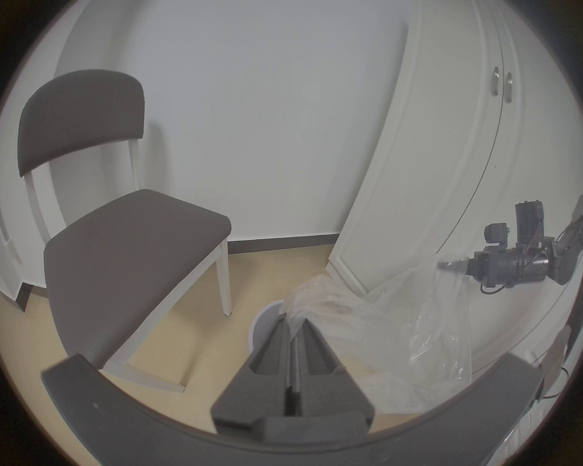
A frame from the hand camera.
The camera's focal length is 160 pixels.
The depth of the spot at x=356, y=117 exceeds that of the spot at x=166, y=165 by 6.6 inches.
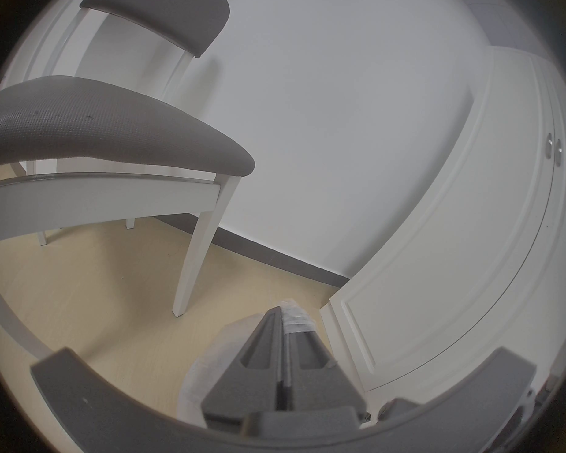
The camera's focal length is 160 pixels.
The depth of the spot at x=344, y=289 exceeds that of the spot at x=164, y=162 by 20.0 inches.
